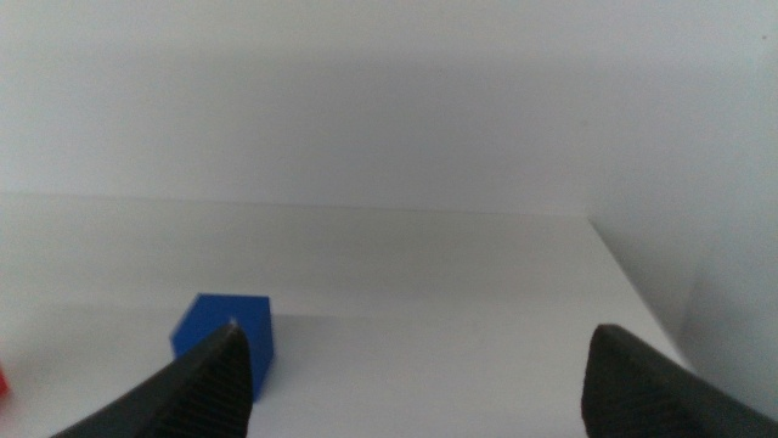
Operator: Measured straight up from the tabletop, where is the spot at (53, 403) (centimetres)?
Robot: 0.0 centimetres
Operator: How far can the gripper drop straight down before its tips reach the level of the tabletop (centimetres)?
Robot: 18.8 centimetres
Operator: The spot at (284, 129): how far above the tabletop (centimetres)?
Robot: 9.6 centimetres
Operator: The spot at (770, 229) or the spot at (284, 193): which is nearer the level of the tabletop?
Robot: The spot at (284, 193)
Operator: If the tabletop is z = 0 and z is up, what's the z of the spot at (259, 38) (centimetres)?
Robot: 19.5 centimetres
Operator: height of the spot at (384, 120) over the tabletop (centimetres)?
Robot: 11.2 centimetres
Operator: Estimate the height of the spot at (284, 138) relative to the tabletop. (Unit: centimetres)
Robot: 8.5 centimetres
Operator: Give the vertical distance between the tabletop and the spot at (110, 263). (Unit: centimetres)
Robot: 0.0 centimetres
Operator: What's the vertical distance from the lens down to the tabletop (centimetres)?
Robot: 26.6 centimetres
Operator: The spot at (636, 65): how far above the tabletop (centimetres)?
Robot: 18.0 centimetres
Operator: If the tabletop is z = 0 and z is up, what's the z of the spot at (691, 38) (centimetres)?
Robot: 21.0 centimetres
